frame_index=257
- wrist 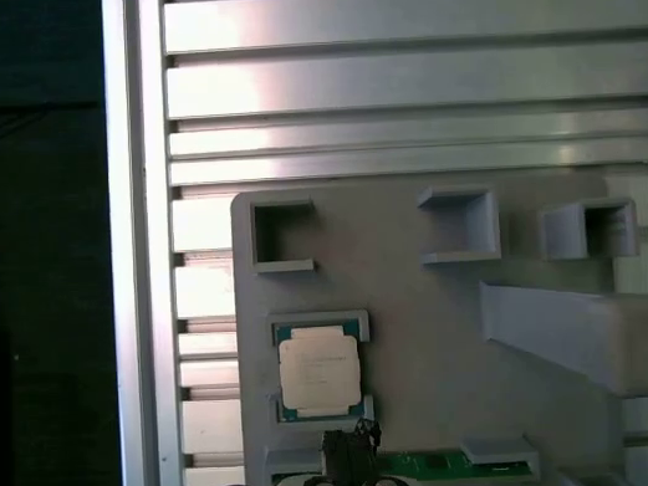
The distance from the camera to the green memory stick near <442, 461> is twenty-seven centimetres.
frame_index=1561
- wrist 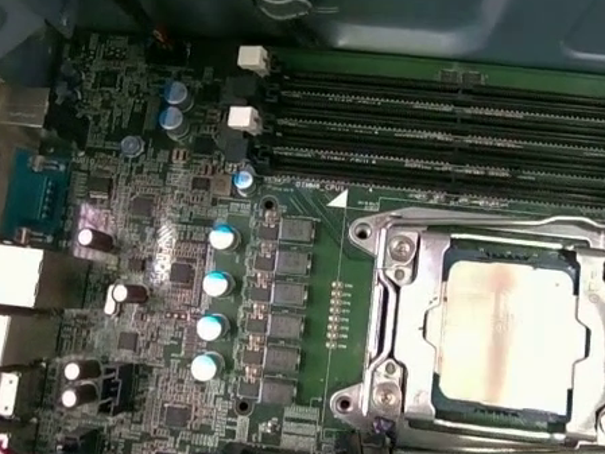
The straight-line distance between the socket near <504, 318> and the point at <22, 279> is fourteen centimetres.
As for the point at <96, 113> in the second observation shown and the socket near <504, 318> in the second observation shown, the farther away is the point at <96, 113> in the second observation shown.
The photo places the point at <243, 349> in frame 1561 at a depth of seventeen centimetres.
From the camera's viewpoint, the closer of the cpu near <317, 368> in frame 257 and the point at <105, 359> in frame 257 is the cpu near <317, 368> in frame 257.
